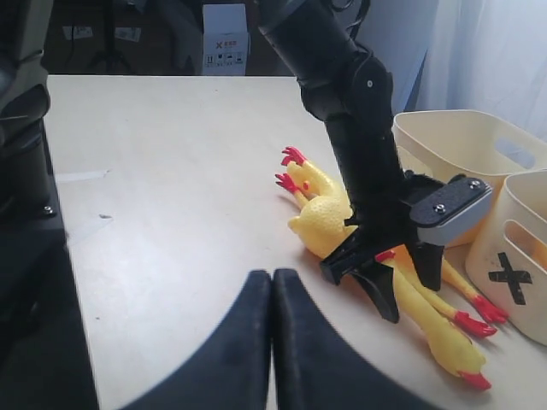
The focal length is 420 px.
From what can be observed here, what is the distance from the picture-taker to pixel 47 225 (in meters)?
0.52

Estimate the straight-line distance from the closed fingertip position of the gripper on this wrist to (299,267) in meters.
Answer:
0.42

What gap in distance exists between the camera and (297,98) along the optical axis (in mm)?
1014

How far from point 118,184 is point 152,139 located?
144mm

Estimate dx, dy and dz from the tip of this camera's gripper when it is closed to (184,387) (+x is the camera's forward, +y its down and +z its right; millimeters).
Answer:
(-56, -1, -13)

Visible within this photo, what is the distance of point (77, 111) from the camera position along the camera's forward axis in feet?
2.51

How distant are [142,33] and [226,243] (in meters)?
1.61

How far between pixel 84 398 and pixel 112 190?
30.0cm

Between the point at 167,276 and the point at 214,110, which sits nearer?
the point at 167,276

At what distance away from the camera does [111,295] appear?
452 millimetres

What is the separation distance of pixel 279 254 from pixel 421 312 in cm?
18.3

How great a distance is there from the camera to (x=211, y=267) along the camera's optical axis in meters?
0.51

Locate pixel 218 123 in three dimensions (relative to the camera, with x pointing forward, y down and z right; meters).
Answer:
(0.829, -0.125, -0.106)

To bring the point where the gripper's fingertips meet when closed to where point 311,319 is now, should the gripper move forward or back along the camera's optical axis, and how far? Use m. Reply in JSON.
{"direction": "back", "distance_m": 0.032}

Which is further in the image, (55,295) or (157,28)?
(157,28)

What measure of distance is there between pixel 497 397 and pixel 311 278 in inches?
8.93

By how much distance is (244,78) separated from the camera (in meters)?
1.06

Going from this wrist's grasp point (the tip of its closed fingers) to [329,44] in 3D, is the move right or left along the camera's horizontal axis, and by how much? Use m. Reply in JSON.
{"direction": "right", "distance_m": 0.048}

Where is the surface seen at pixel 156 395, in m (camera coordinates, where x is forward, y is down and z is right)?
(0.062, 0.031, -0.017)

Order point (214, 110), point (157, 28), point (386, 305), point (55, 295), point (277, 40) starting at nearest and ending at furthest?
1. point (277, 40)
2. point (386, 305)
3. point (55, 295)
4. point (214, 110)
5. point (157, 28)

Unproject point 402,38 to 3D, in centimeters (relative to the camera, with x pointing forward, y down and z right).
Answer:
(131.7, -46.3, 40.5)

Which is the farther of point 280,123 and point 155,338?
point 280,123

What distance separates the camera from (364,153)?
0.38 metres

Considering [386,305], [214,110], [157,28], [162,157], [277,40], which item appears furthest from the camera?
[157,28]

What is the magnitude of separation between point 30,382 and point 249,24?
1724 mm

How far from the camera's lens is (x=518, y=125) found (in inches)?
34.76

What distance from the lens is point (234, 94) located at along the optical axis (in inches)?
37.95
